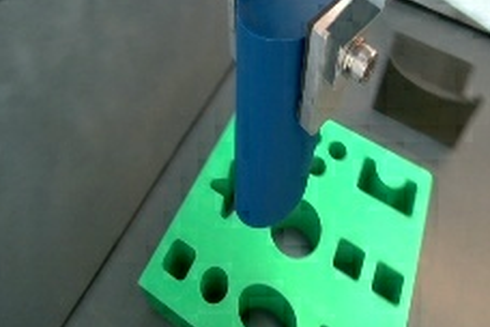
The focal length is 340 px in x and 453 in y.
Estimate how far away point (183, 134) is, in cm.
45.0
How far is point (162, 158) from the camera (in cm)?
42.5
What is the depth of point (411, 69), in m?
0.519
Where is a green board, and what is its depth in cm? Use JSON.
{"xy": [310, 308], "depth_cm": 30.4}
